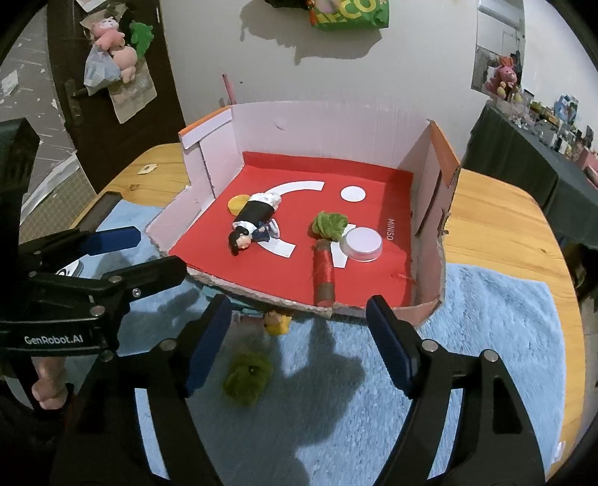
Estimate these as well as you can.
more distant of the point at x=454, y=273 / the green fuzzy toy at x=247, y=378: The point at x=454, y=273.
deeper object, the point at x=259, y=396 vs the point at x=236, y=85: The point at x=236, y=85.
